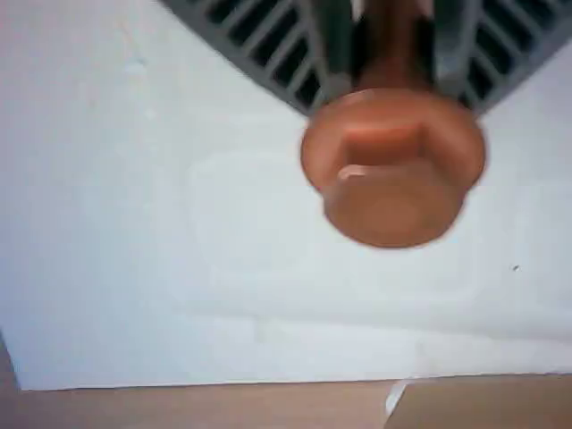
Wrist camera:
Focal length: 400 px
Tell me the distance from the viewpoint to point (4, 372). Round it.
Roughly 25 centimeters.
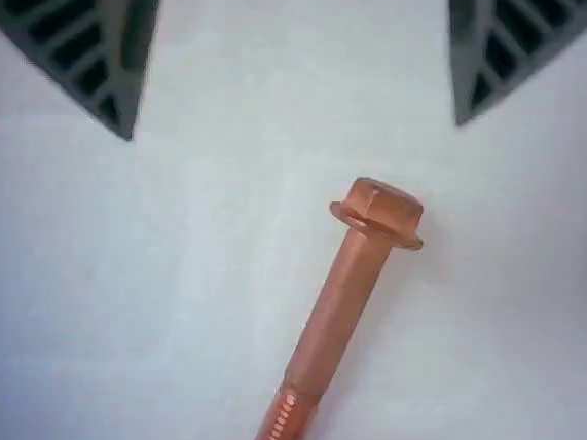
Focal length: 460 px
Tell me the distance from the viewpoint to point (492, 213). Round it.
Roughly 21 centimeters.
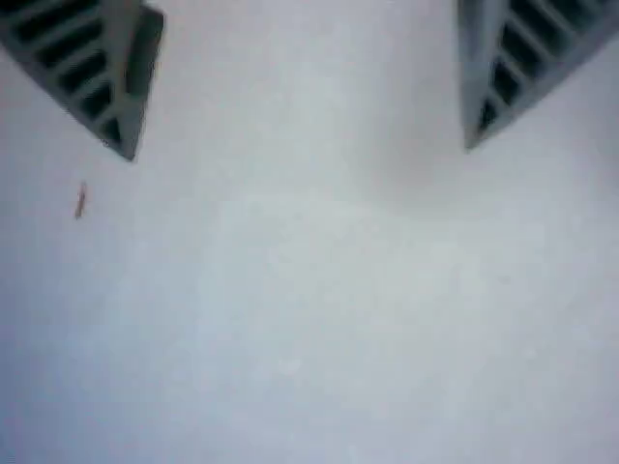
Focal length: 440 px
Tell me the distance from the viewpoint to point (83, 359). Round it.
Roughly 14 centimeters.
